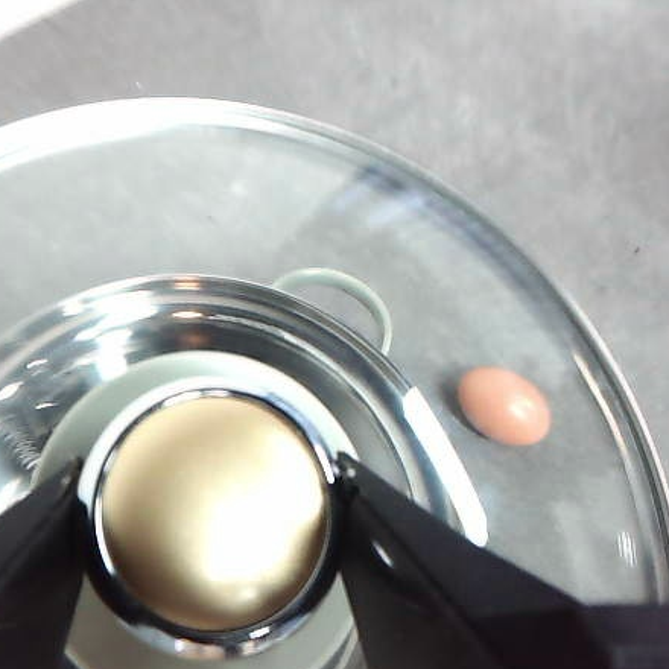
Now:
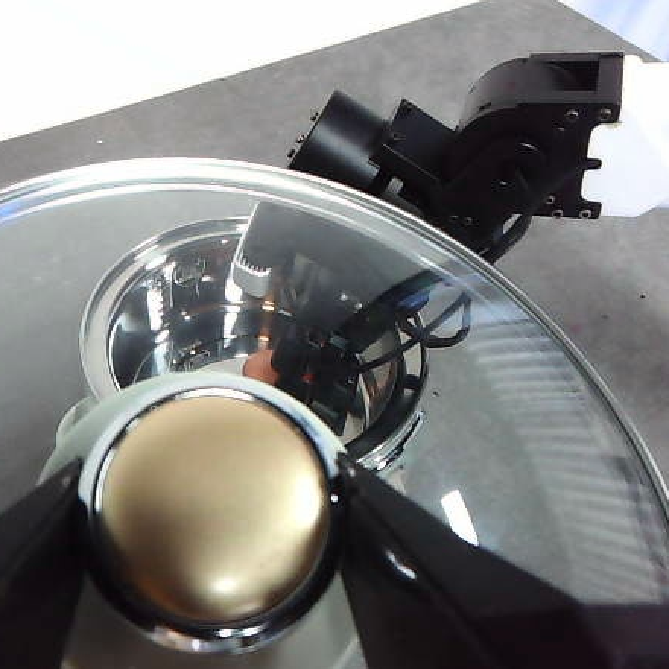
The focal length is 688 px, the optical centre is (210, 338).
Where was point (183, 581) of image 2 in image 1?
moved
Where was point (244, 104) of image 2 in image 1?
[78, 50]
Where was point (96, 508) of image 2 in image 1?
moved
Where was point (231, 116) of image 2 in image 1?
[65, 72]
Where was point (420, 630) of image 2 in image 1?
on the gripper
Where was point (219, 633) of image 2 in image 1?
moved
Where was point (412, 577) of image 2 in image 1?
on the gripper
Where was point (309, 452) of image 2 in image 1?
moved
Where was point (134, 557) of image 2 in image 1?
moved
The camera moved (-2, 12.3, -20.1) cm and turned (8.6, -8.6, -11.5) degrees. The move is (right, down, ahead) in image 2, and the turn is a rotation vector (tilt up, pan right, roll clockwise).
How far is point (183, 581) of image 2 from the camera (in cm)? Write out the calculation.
In image 1: it moved, so can't triangulate
Estimated depth ≈ 10.1 cm
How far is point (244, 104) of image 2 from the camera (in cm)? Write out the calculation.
In image 1: (78, 50)
Lens distortion: small
With the camera's turn undone = (78, 50) rotated by (-8.6, 8.6, 11.5) degrees = (232, 158)
Parallax in y = 158 - 104 = 54 px
Pixels from centre = 158 - 338 = -180 px
Depth = (focal length * move down - pixels from centre * move ahead) / parallax = (688 * 12.3 - (-180) * (-20.1)) / 54 = (8462.4 - 3618) / 54 = 4844.4 / 54 = 89.7 cm
